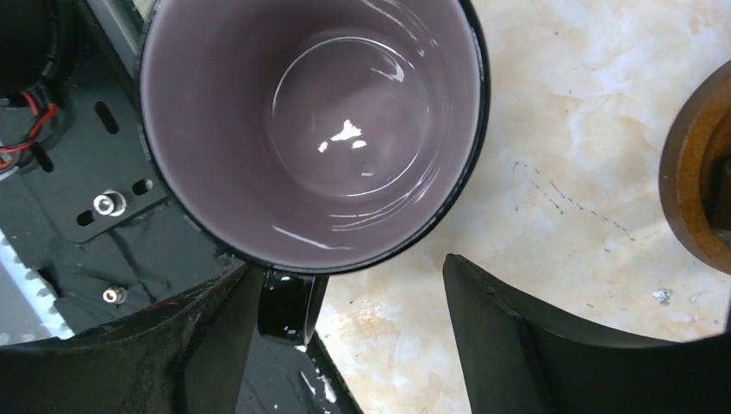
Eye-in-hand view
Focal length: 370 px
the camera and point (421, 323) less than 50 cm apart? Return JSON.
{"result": true}
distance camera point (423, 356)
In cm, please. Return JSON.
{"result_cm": 19.5}
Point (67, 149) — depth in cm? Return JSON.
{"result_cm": 18.0}
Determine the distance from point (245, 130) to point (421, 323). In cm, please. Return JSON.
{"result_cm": 12.9}
